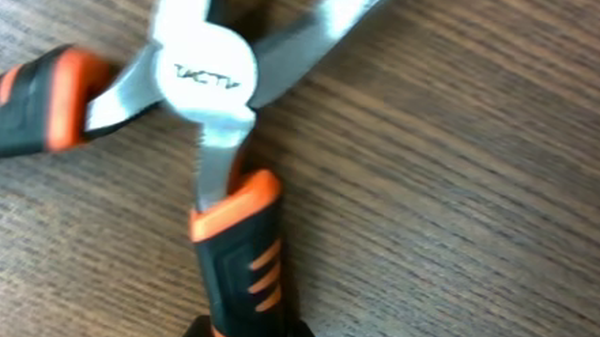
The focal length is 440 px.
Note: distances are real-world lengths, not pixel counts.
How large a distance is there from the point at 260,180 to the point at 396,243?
0.112ft

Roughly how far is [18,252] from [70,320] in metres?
0.019

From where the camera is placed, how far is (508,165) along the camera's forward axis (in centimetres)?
9.4

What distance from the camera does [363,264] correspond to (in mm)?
96

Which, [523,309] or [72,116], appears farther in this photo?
[523,309]

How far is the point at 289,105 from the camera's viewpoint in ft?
0.287

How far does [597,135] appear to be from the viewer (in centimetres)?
9.5

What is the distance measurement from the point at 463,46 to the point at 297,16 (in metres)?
0.032

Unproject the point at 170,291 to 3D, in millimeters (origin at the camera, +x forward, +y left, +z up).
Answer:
(93, 28, -27)

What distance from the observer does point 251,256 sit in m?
0.078

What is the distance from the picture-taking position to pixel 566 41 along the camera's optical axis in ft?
0.296

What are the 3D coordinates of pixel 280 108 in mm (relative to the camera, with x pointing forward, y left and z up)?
(87, 4, 12)

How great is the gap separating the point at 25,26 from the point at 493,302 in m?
0.112

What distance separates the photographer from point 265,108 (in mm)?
87

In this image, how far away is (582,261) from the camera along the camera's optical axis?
0.100m

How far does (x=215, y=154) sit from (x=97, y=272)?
40mm

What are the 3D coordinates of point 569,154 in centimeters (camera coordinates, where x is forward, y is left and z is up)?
(9.5, -5.4, 0.3)

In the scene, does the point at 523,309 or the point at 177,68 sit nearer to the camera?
the point at 177,68

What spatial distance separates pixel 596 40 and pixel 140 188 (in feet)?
0.306

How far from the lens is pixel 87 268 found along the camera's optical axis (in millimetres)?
90
